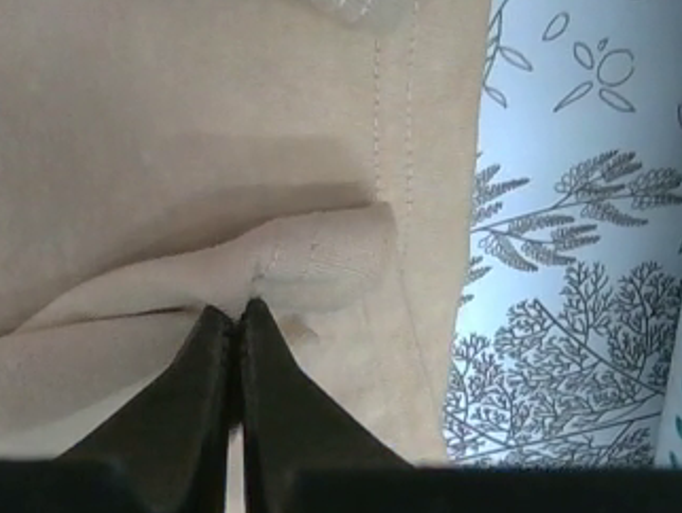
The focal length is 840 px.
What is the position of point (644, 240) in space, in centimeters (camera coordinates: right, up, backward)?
(7.0, 0.4, -20.1)

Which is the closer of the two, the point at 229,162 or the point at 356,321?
the point at 229,162

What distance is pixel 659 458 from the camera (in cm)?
22.2

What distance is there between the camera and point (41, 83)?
0.460ft

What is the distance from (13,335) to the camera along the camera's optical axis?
0.157 meters

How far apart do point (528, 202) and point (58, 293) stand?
0.101m

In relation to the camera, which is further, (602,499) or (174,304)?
(174,304)

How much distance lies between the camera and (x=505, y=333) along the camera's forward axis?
0.202 metres

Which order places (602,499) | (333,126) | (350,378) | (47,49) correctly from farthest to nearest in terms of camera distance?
(350,378)
(333,126)
(47,49)
(602,499)

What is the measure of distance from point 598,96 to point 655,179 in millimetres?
27

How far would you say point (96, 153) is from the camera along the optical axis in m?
0.148

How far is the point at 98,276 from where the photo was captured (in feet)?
0.519

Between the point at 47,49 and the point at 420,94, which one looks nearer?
the point at 47,49

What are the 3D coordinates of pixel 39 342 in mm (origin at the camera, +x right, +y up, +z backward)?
(-59, -17, -158)

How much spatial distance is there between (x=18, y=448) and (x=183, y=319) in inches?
1.69

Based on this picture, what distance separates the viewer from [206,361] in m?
0.110

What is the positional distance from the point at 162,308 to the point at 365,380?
0.049 metres

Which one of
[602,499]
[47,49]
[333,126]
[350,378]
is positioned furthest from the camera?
[350,378]

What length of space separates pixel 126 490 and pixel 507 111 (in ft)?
0.480

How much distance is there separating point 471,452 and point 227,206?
0.099m

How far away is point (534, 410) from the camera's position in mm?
217

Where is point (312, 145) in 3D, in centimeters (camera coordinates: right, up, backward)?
(-0.6, 2.1, -15.9)

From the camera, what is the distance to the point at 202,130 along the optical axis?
5.98 inches
